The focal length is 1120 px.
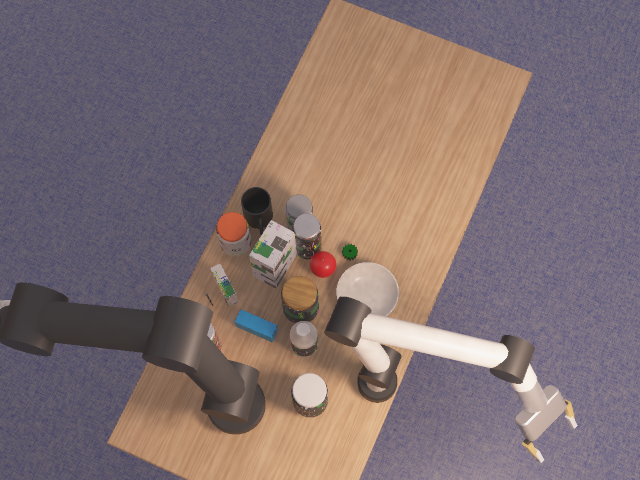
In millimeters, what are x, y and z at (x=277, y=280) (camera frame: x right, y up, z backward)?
(-100, -95, -2623)

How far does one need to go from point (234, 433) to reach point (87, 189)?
1339mm

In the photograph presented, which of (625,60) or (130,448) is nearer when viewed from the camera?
(130,448)

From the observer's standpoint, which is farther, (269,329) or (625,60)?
(625,60)

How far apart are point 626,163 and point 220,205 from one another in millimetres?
1312

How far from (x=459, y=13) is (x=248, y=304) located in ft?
5.249

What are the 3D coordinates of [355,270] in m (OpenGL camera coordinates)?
(0.084, -0.072, -2.648)

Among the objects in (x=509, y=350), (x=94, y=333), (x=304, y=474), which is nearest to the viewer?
(x=94, y=333)

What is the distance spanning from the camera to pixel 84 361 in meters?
3.403

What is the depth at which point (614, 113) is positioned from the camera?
3659 mm

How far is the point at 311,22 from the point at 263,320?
1.513 m

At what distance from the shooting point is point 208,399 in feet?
7.783

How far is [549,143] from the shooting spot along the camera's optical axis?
142.74 inches

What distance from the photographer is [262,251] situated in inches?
99.18

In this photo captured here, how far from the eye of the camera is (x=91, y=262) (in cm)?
350.7

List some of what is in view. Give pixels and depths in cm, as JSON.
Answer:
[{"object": "block", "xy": [256, 325], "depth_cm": 258.2}, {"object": "jar", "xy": [309, 395], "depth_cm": 245.2}]

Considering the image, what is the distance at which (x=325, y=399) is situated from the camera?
2468 mm

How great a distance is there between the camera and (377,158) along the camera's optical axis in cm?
276.7
